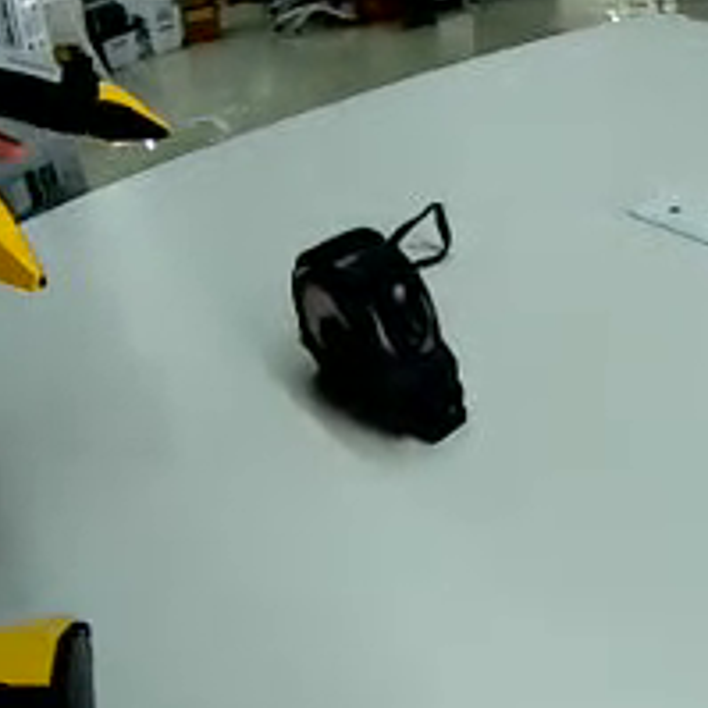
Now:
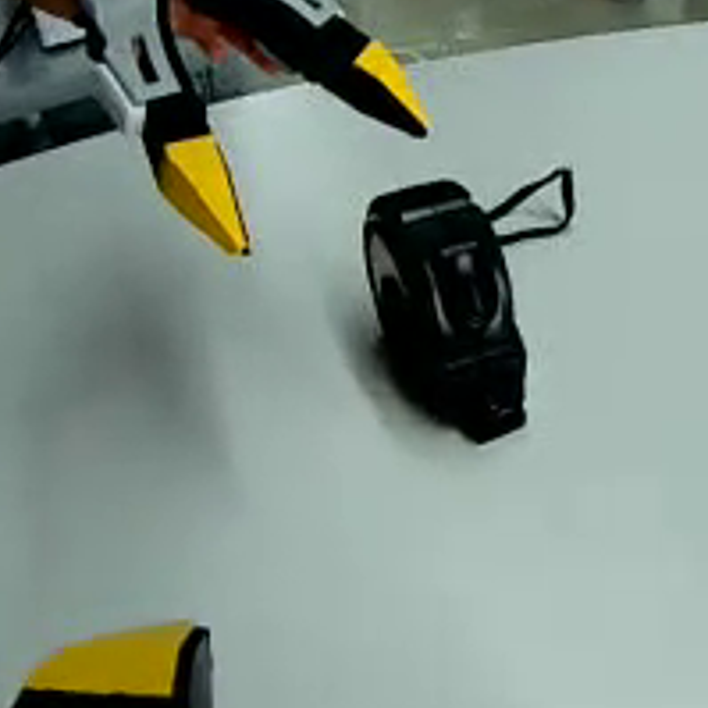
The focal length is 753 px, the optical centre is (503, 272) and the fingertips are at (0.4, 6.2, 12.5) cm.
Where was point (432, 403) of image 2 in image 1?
[382, 418]
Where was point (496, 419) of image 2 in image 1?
[447, 419]
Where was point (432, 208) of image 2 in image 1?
[356, 253]
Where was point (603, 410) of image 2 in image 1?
[526, 406]
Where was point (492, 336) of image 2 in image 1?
[427, 351]
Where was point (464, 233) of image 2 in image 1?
[388, 268]
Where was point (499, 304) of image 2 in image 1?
[429, 324]
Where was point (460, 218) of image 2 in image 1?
[381, 257]
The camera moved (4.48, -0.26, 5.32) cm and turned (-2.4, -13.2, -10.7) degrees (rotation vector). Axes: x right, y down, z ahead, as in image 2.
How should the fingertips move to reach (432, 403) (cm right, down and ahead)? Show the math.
In image 1: (382, 418)
Lens distortion: small
Corrected for the turn = (382, 418) rotated by (2.4, 13.2, 10.7) degrees = (534, 375)
Parallax in x = 534 - 432 = 102 px
Pixels from centre = 534 - 503 = 31 px
Depth = (focal length * move right - pixels from centre * move ahead) / parallax = (753 * 4.48 - 31 * 5.32) / 102 = (3373.44 - 164.92) / 102 = 3208.52 / 102 = 31.5 cm
Right of the camera = (x - centre x) * depth / focal length = (432 - 503) * 31.5 / 753 = -3.0 cm
Down from the camera = (y - centre y) * depth / focal length = (403 - 272) * 31.5 / 753 = 5.5 cm
Offset = (right, down, depth) - fingertips = (-3.0, 5.5, 31.5) - (0.4, 6.2, 12.5) = (-3.4, -0.7, 19.0) cm
Would closing now pinch that exact spot? no
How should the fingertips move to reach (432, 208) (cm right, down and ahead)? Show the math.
In image 1: (356, 253)
Lens distortion: small
Corrected for the turn = (356, 253) rotated by (2.4, 13.2, 10.7) degrees = (539, 211)
Parallax in x = 539 - 432 = 107 px
Pixels from centre = 539 - 503 = 36 px
Depth = (focal length * move right - pixels from centre * move ahead) / parallax = (753 * 4.48 - 36 * 5.32) / 107 = (3373.44 - 191.52) / 107 = 3181.92 / 107 = 29.7 cm
Right of the camera = (x - centre x) * depth / focal length = (432 - 503) * 29.7 / 753 = -2.8 cm
Down from the camera = (y - centre y) * depth / focal length = (208 - 272) * 29.7 / 753 = -2.5 cm
Offset = (right, down, depth) - fingertips = (-2.8, -2.5, 29.7) - (0.4, 6.2, 12.5) = (-3.2, -8.7, 17.2) cm
Would closing now pinch that exact spot? no
